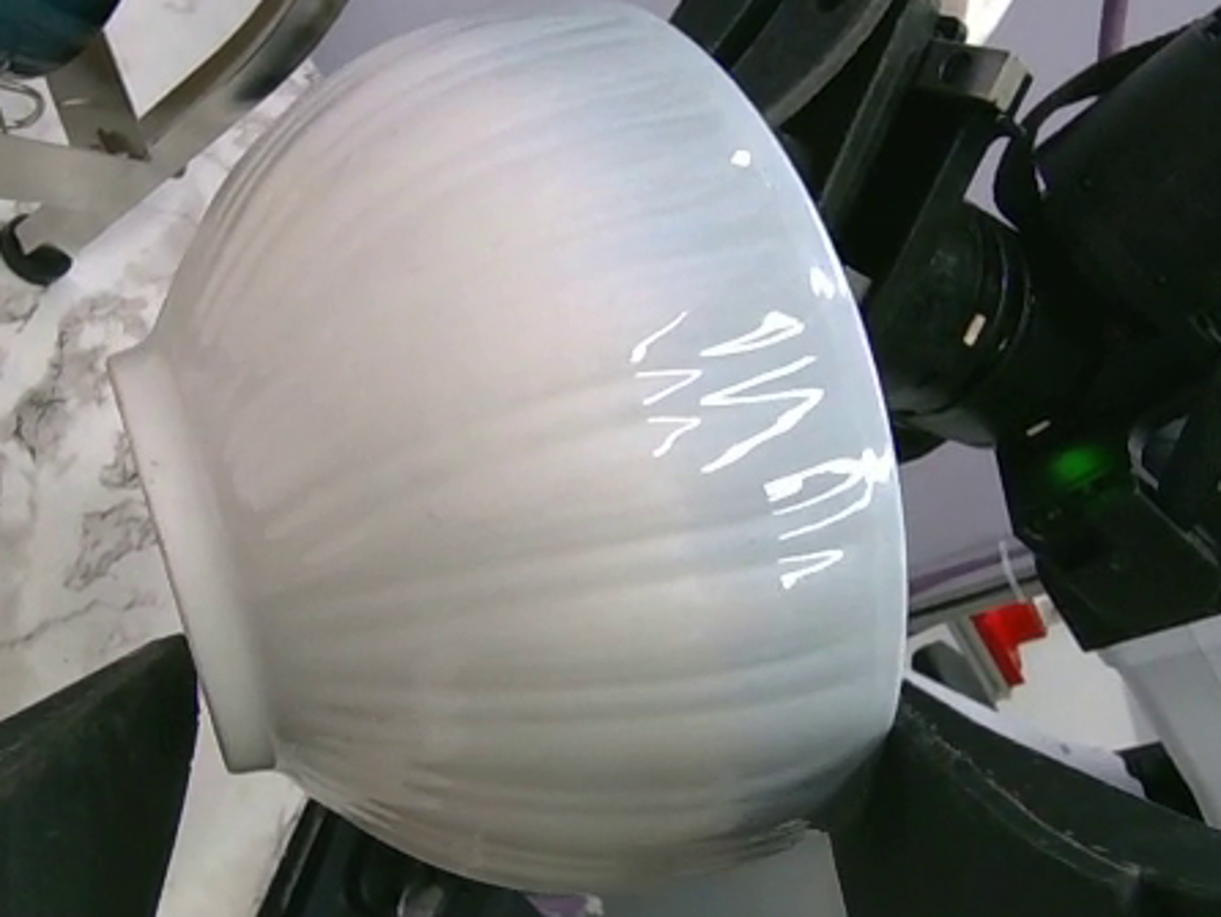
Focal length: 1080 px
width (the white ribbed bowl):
73 mm
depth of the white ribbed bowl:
95 mm
